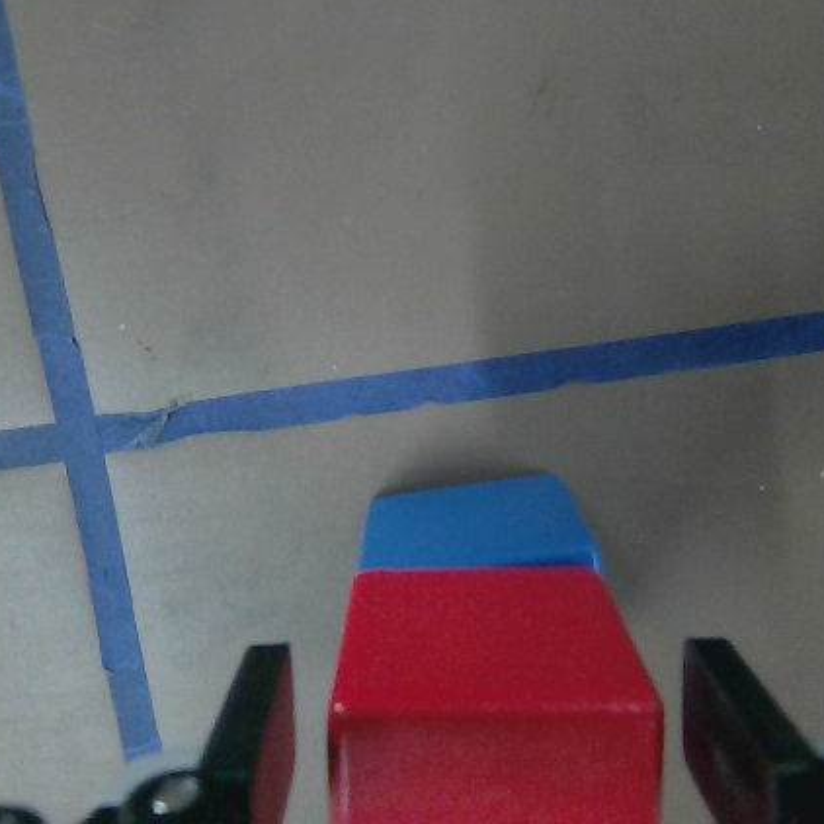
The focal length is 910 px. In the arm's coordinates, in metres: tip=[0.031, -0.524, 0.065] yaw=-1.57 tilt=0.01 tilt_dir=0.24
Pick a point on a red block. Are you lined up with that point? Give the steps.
Red block: pixel (494, 698)
Going straight down, the gripper lands at: (484, 682)
Error right in the image: about 0.000 m
Error up in the image: about 0.010 m
Image right, in the arm's axes = (cos(yaw), sin(yaw)) = (cos(-1.57), sin(-1.57)) = (0.001, -1.000)
Image up, in the arm's axes = (-sin(yaw), cos(yaw)) = (1.000, 0.001)
Move = error right * image right + error up * image up = 0.000 * (0.001, -1.000) + 0.010 * (1.000, 0.001) = (0.010, 0.000) m
New position = tip + move = (0.031, -0.524) + (0.010, 0.000) = (0.041, -0.524) m
Distance to move = sqrt(0.010^2 + 0.000^2) = 0.010 m
Lined up (within 0.02 m)? 0.010 < 0.02, so yes
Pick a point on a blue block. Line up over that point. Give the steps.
Blue block: pixel (512, 522)
Going straight down, the gripper lands at: (484, 682)
Error right in the image: about 0.009 m
Error up in the image: about 0.018 m
Image right, in the arm's axes = (cos(yaw), sin(yaw)) = (cos(-1.57), sin(-1.57)) = (0.001, -1.000)
Image up, in the arm's axes = (-sin(yaw), cos(yaw)) = (1.000, 0.001)
Move = error right * image right + error up * image up = 0.009 * (0.001, -1.000) + 0.018 * (1.000, 0.001) = (0.018, -0.009) m
New position = tip + move = (0.031, -0.524) + (0.018, -0.009) = (0.049, -0.533) m
Distance to move = sqrt(0.018^2 + (-0.009)^2) = 0.02012 m
Lined up to begin with (within 0.02 m)? 0.02012 >= 0.02, so no
